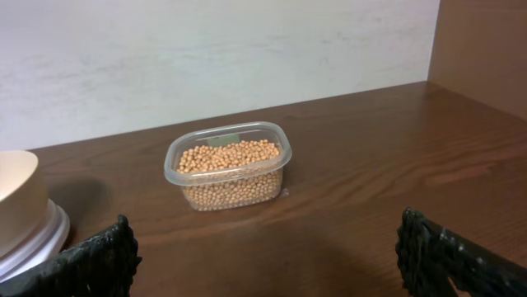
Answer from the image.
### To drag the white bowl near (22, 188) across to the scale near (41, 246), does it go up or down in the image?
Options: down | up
down

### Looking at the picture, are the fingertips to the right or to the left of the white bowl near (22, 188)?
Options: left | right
right

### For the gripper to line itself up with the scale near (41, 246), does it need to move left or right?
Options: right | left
left

